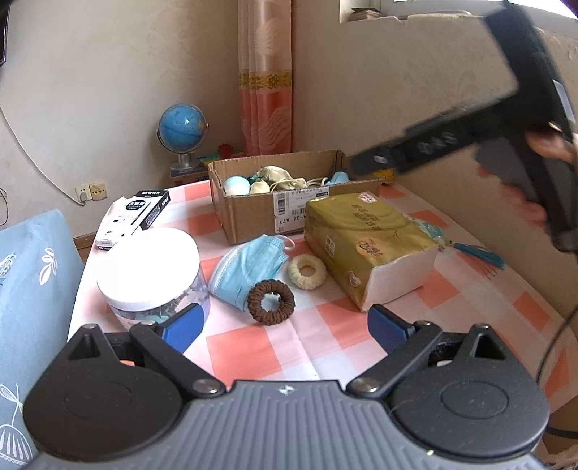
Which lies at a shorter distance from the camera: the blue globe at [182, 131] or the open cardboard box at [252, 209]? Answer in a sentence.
Of the blue globe at [182, 131] and the open cardboard box at [252, 209], the shallower in depth is the open cardboard box.
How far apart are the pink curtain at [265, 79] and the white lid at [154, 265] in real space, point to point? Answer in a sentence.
The distance separating the pink curtain at [265, 79] and the white lid at [154, 265] is roughly 790mm.
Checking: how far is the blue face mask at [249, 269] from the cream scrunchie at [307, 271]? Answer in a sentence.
The blue face mask at [249, 269] and the cream scrunchie at [307, 271] sit about 73mm from each other.
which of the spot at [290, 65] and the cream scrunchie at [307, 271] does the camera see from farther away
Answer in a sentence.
Checking the spot at [290, 65] against the cream scrunchie at [307, 271], the farther from the camera turns out to be the spot at [290, 65].
